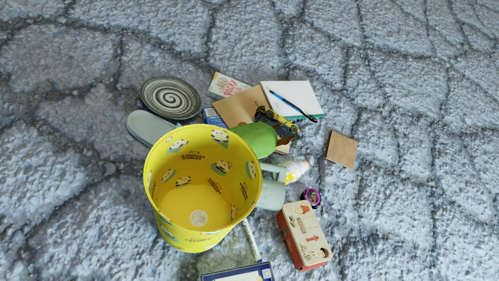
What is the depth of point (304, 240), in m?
0.902
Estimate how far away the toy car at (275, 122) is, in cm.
105.8
